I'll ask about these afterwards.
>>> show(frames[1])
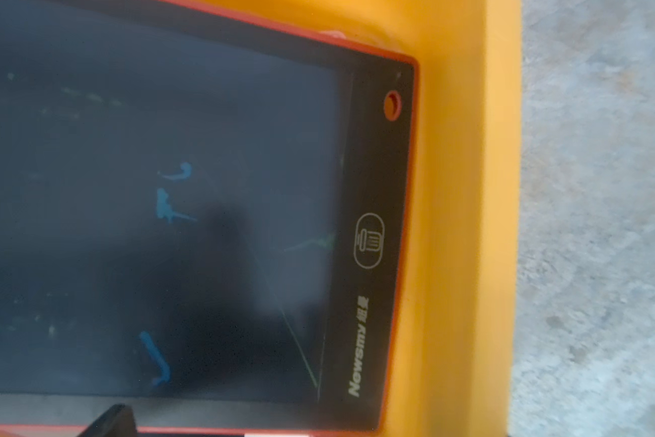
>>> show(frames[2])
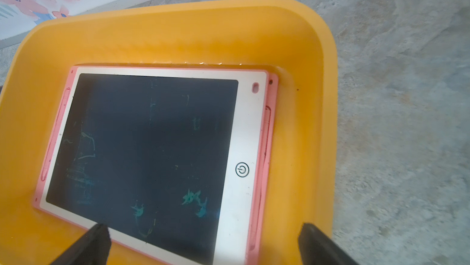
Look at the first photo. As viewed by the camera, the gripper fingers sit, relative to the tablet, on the right.
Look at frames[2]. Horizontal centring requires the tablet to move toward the right.
